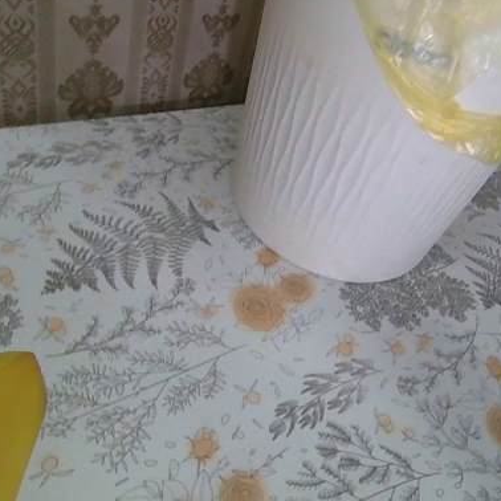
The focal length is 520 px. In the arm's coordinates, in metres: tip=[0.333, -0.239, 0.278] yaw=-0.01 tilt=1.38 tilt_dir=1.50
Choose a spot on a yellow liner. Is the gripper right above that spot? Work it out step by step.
Yellow liner: at (484, 12)
Going straight down, the gripper lands: below the image
Error right in the image: about 0.102 m
Error up in the image: about 0.219 m
Image right, in the arm's axes = (cos(yaw), sin(yaw)) = (cos(-0.01), sin(-0.01)) = (1.000, -0.010)
Image up, in the arm's axes = (-sin(yaw), cos(yaw)) = (0.010, 1.000)
Move = error right * image right + error up * image up = 0.102 * (1.000, -0.010) + 0.219 * (0.010, 1.000) = (0.104, 0.218) m
Goal = tip + move = (0.333, -0.239) + (0.104, 0.218) = (0.437, -0.021) m
Distance to move = sqrt(0.104^2 + 0.218^2) = 0.242 m
Lined up (within 0.02 m)? 0.242 >= 0.02, so no
